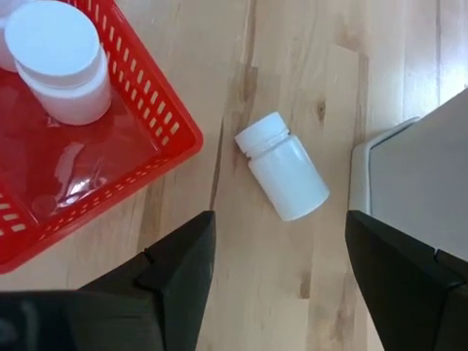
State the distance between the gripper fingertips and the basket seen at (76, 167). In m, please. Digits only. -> 0.153
